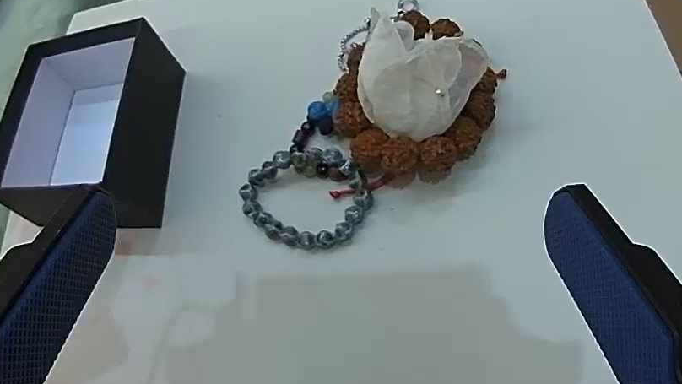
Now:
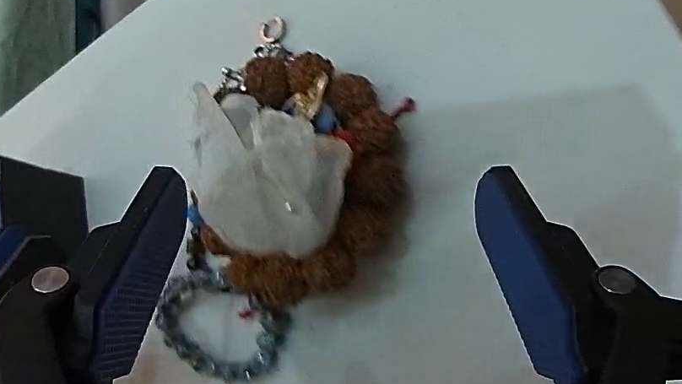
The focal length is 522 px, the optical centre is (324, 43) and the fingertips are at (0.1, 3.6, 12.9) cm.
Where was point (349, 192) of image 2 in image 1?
[467, 104]
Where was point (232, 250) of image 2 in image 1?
[369, 126]
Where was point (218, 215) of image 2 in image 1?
[372, 95]
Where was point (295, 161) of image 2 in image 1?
[450, 66]
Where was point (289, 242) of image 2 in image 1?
[419, 124]
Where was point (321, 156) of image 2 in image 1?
[466, 68]
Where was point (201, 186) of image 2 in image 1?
[363, 73]
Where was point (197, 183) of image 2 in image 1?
[364, 68]
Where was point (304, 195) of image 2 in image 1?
[448, 88]
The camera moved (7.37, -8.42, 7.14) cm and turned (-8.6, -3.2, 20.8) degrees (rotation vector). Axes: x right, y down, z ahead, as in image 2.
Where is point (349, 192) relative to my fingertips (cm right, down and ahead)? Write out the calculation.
Match in image 1: (467, 104)
Lens distortion: small
With the camera's turn undone = (467, 104) rotated by (8.6, 3.2, -20.8) degrees = (497, -34)
Parallax in y = -34 - 192 = -226 px
Pixels from centre = -34 - 43 = -77 px
Depth = (focal length * move down - pixels from centre * move ahead) / parallax = (522 * (-8.42) - (-77) * 7.14) / (-226) = (-4395.24 - (-549.78)) / (-226) = -3845.46 / (-226) = 17.0 cm
Right of the camera = (x - centre x) * depth / focal length = (349 - 324) * 17.0 / 522 = 0.8 cm
Down from the camera = (y - centre y) * depth / focal length = (192 - 43) * 17.0 / 522 = 4.9 cm
From the fingertips = (right, down, depth) - fingertips = (0.8, 4.9, 17.0) - (0.1, 3.6, 12.9) = (0.7, 1.3, 4.1) cm
Between the fingers? no
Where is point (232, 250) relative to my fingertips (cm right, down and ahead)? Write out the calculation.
Match in image 1: (369, 126)
Lens distortion: significant, but it mostly cancels in the depth
With the camera's turn undone = (369, 126) rotated by (8.6, 3.2, -20.8) degrees = (410, 22)
Parallax in y = 22 - 250 = -228 px
Pixels from centre = 22 - 43 = -21 px
Depth = (focal length * move down - pixels from centre * move ahead) / parallax = (522 * (-8.42) - (-21) * 7.14) / (-228) = (-4395.24 - (-149.94)) / (-228) = -4245.3 / (-228) = 18.6 cm
Right of the camera ~ -3.5 cm
Down from the camera ~ 7.9 cm
From the fingertips = (right, down, depth) - fingertips = (-3.5, 7.9, 18.6) - (0.1, 3.6, 12.9) = (-3.6, 4.3, 5.7) cm
Between the fingers? no
